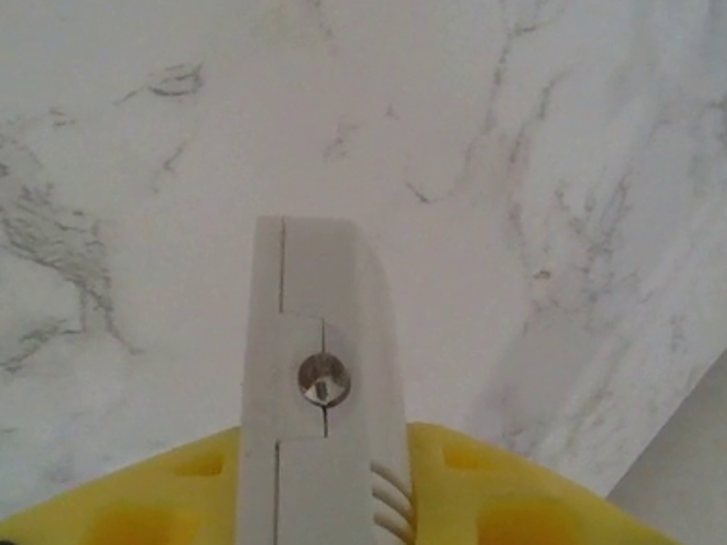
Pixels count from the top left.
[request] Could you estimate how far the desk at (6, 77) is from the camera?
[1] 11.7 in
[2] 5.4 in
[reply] [2]
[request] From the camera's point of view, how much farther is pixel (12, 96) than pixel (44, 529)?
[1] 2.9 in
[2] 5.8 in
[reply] [1]
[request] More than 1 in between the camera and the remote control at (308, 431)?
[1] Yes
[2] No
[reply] [1]
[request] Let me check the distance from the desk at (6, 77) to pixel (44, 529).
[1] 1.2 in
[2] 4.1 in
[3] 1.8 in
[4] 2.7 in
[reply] [2]
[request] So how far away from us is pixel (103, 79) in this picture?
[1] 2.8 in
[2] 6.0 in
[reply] [2]
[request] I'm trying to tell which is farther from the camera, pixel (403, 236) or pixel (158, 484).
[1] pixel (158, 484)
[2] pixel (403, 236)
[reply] [2]
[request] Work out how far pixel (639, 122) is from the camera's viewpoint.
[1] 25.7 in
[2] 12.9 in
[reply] [2]
